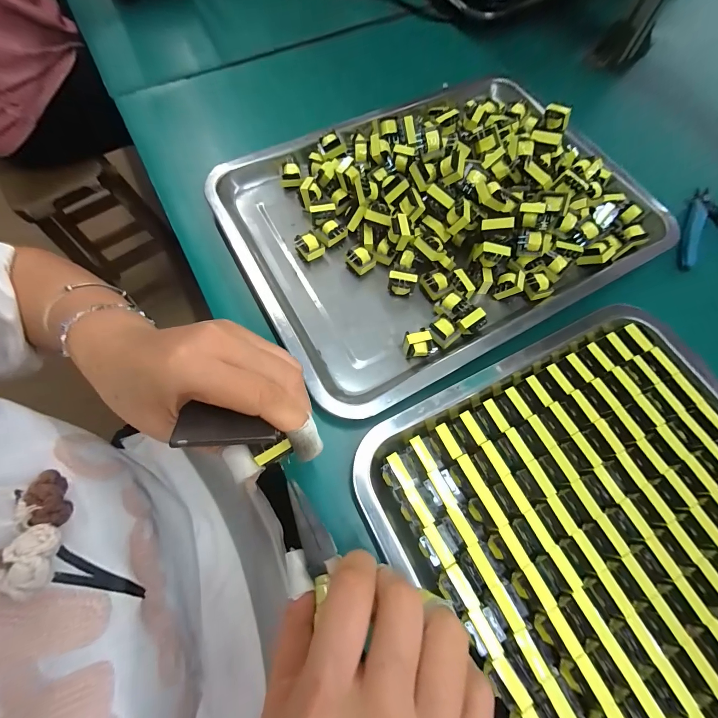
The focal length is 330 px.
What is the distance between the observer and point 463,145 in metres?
0.308

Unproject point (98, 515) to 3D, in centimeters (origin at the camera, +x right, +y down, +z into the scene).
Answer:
(-15.5, 9.3, 19.7)

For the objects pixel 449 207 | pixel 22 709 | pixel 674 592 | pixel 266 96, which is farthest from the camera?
pixel 266 96

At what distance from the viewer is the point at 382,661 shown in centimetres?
12.4

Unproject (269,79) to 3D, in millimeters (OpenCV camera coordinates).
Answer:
(-119, -371, 441)

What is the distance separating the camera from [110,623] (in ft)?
0.583

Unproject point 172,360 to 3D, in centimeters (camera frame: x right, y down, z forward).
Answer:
(-8.4, 0.1, 15.0)

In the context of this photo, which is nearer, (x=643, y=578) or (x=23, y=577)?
(x=23, y=577)

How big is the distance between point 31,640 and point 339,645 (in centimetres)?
14.7

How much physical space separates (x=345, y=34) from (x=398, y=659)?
65.1 centimetres

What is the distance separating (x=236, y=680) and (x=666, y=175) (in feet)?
2.502

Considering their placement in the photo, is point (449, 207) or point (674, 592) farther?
point (449, 207)

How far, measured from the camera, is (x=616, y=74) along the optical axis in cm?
46.3

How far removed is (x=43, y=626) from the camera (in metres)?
0.158

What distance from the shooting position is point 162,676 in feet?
0.599

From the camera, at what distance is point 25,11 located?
0.580m

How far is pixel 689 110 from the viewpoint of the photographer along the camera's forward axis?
0.465 meters

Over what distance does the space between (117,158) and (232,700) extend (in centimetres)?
112.8

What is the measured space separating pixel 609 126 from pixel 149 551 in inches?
29.12

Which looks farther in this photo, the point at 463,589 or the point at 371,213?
the point at 371,213

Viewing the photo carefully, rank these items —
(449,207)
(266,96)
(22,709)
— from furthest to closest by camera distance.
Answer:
(266,96) > (449,207) > (22,709)

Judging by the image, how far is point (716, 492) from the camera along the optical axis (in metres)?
0.224

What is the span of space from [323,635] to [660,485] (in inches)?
9.65
